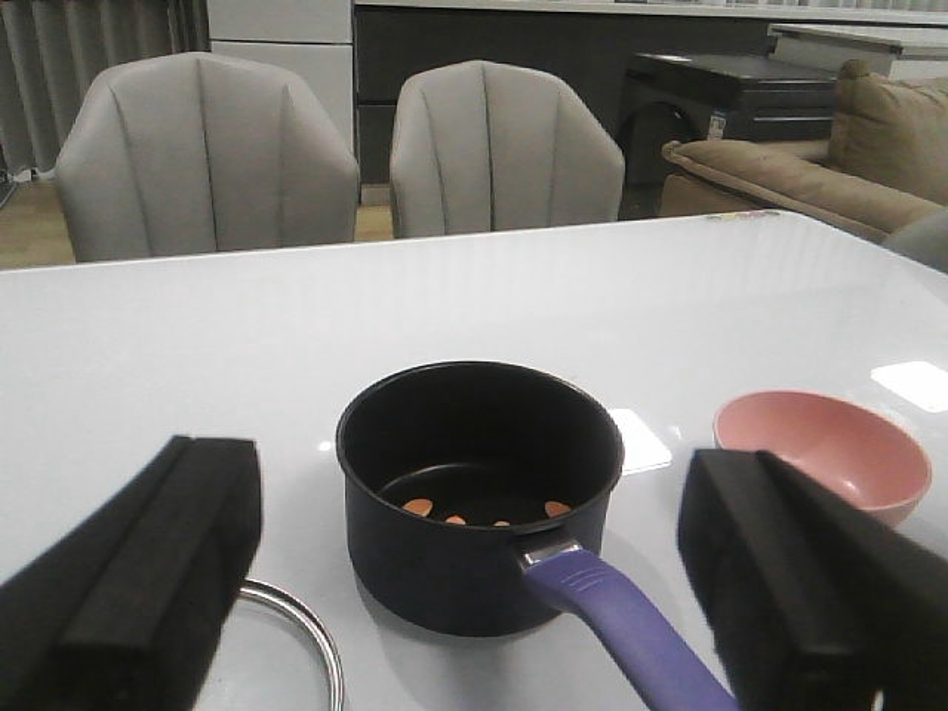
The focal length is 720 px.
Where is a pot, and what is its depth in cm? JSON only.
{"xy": [511, 452], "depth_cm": 51.3}
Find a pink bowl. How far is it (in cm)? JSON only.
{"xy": [834, 440], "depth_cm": 52.8}
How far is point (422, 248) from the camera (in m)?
0.943
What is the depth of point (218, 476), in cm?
9.5
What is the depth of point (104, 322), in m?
0.715
